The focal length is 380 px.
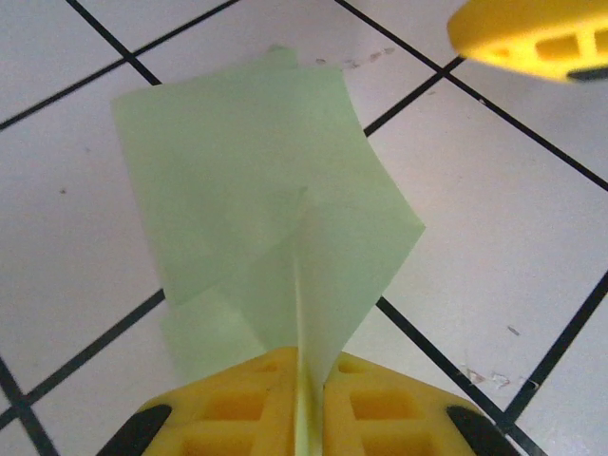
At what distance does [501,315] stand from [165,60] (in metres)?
0.17

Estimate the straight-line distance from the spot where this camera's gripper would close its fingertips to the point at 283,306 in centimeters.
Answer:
3.0

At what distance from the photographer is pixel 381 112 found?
0.16 m

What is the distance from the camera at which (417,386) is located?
70 millimetres

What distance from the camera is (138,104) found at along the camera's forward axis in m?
0.16

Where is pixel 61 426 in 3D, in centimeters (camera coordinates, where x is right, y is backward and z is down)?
(-6.9, -10.6, 5.6)

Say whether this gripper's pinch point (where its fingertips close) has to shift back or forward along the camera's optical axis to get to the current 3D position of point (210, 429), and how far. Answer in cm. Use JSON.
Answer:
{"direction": "back", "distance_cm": 3.6}

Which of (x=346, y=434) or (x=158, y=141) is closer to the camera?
(x=346, y=434)

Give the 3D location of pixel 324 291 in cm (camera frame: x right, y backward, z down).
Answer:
(0.7, -12.1, 2.0)

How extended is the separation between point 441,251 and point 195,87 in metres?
0.12

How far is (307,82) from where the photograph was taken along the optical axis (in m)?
0.16

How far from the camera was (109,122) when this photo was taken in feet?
0.50

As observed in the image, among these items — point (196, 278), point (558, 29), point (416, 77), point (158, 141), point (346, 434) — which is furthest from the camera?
point (416, 77)

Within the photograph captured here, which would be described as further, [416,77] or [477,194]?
[416,77]

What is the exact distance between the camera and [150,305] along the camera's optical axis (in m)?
0.12

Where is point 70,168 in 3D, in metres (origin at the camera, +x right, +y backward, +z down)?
(-0.088, -0.142, -0.023)

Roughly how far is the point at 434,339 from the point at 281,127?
9.7 cm

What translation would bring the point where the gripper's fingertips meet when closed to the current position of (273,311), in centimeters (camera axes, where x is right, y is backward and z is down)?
(-1.1, -2.7, -0.8)

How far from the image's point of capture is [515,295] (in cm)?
12.6

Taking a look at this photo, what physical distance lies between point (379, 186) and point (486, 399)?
7.8cm

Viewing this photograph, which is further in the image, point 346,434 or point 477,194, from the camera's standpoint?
point 477,194

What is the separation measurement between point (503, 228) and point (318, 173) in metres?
0.07

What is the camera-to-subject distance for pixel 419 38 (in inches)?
7.03

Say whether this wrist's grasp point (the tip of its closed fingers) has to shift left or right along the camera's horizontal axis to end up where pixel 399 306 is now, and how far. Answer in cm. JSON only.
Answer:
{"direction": "right", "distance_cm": 3.1}

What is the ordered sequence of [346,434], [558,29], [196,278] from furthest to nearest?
[196,278] > [558,29] > [346,434]

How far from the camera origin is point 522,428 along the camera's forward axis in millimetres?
109

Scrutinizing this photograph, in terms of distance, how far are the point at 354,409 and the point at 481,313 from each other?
0.08 meters
